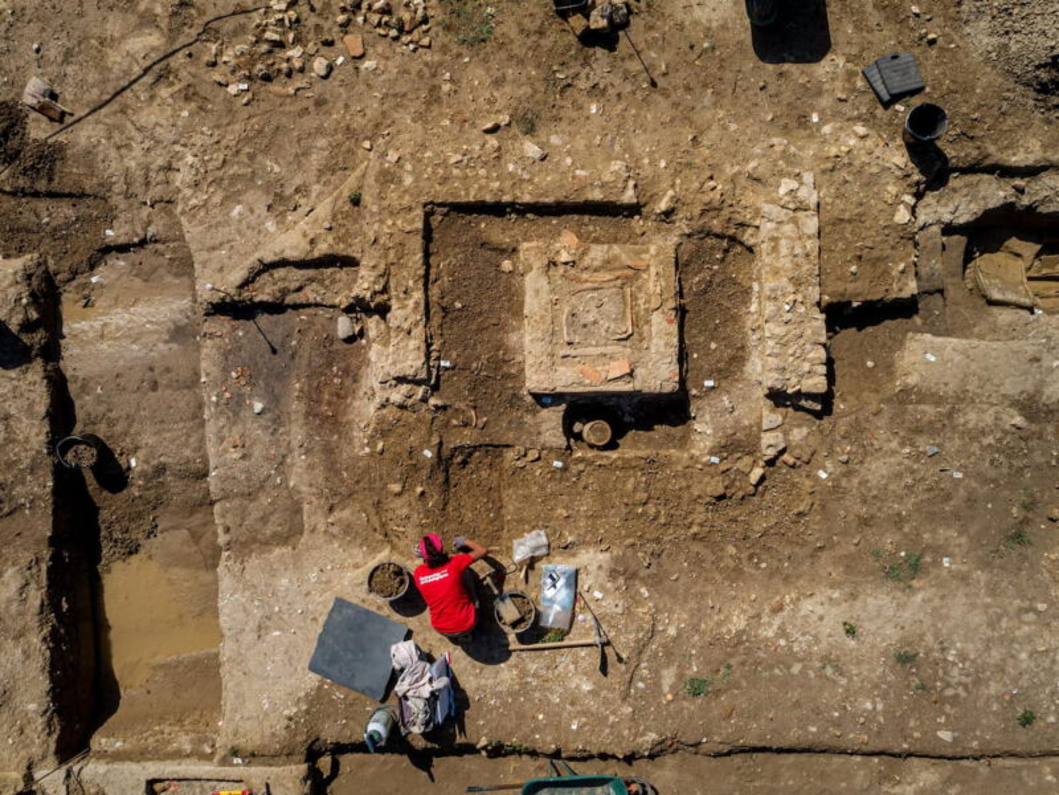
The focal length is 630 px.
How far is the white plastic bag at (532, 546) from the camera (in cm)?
539.5
